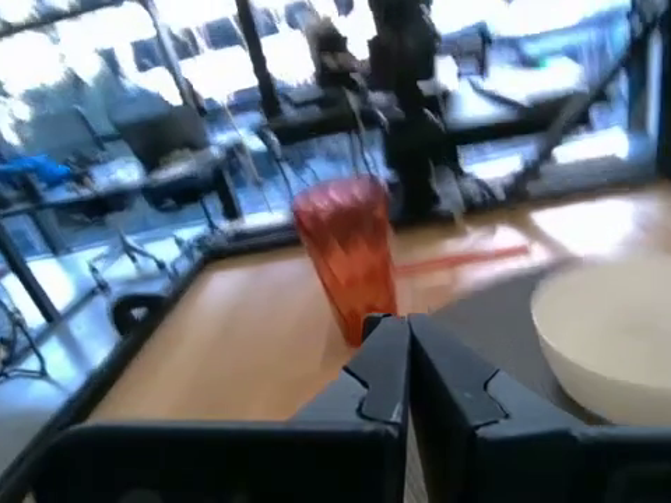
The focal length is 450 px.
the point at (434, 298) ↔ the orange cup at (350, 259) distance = 13.8 centimetres.
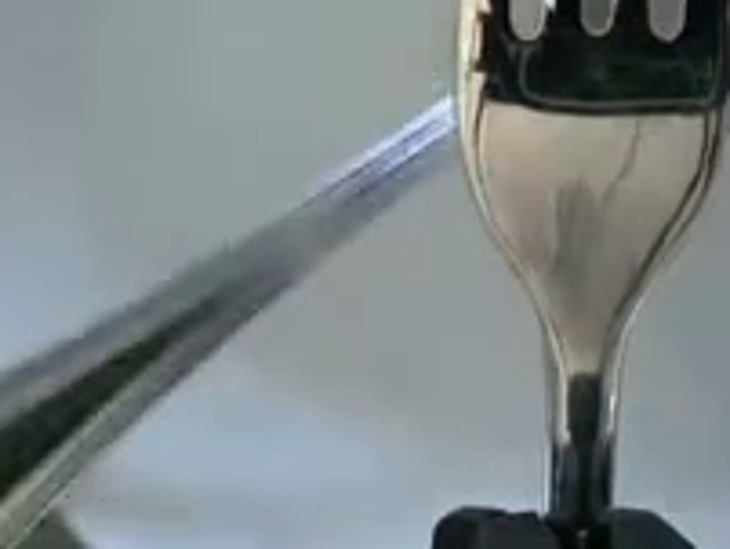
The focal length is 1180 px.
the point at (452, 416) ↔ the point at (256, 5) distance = 7.0 centimetres.
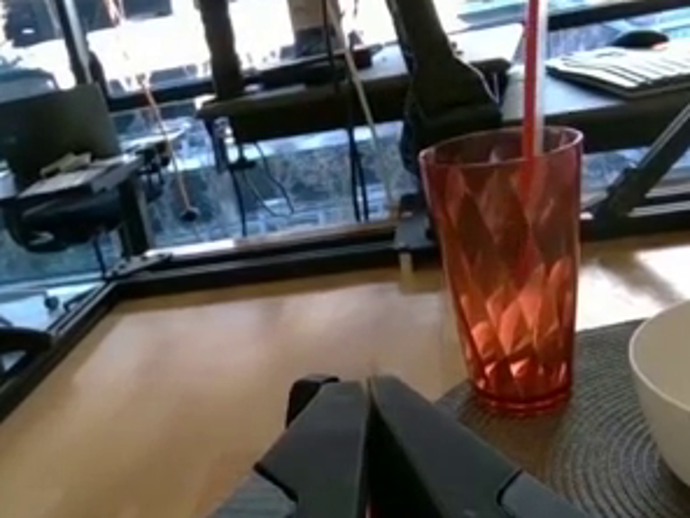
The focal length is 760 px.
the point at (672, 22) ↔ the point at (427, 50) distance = 293.7 centimetres.
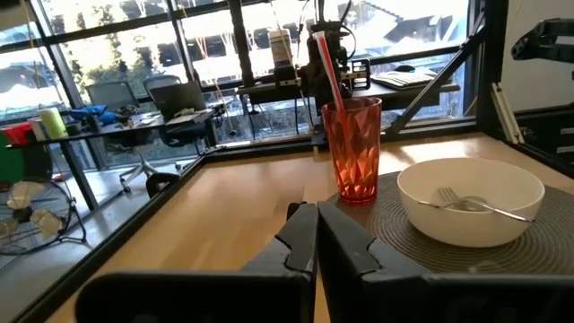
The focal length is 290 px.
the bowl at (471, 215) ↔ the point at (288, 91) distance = 89.6 centimetres.
